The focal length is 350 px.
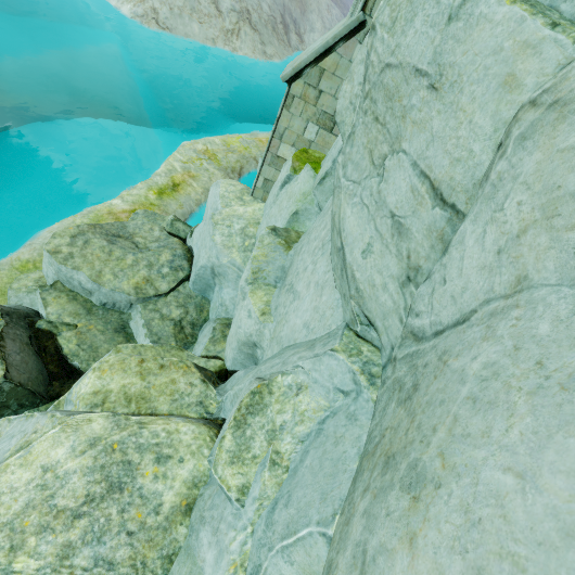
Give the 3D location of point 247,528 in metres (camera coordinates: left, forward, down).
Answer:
(0.32, 2.77, 1.97)

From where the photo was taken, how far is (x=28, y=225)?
14947 mm

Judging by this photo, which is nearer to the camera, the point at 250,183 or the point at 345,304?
the point at 345,304

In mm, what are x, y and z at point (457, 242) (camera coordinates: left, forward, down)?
(-858, 1721, -224)

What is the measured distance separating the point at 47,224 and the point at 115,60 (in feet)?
58.5

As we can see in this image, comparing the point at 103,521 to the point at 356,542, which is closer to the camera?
the point at 356,542

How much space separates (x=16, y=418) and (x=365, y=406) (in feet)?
13.6

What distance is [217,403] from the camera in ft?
17.1

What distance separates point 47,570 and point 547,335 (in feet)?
13.8

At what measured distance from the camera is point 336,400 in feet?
10.0

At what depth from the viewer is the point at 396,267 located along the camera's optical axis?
2695 millimetres

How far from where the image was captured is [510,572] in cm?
68

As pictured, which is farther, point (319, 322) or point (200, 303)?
point (200, 303)

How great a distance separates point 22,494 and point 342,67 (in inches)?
362

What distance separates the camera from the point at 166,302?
29.8ft

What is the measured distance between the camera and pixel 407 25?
2205mm

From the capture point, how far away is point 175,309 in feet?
29.8

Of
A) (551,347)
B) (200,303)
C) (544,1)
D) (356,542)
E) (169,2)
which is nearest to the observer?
(551,347)

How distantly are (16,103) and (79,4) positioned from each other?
9.74 m

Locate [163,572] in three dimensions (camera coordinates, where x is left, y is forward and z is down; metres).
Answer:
(1.17, 3.22, 2.69)

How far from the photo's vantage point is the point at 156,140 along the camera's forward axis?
21065 millimetres

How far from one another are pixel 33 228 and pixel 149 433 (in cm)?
1473

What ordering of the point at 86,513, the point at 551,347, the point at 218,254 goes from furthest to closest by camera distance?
the point at 218,254
the point at 86,513
the point at 551,347
